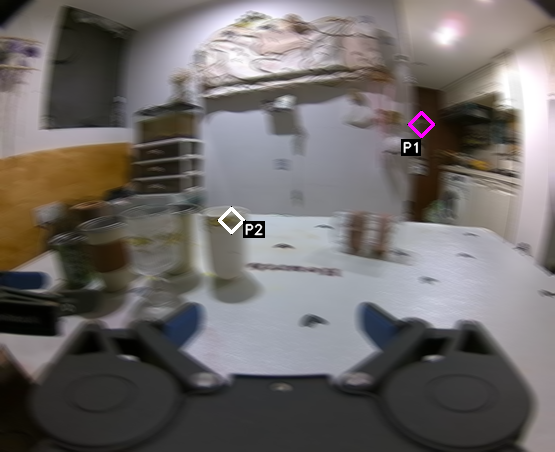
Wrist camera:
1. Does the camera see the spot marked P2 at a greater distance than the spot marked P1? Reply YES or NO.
NO
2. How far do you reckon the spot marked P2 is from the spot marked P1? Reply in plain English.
About 3357 millimetres apart.
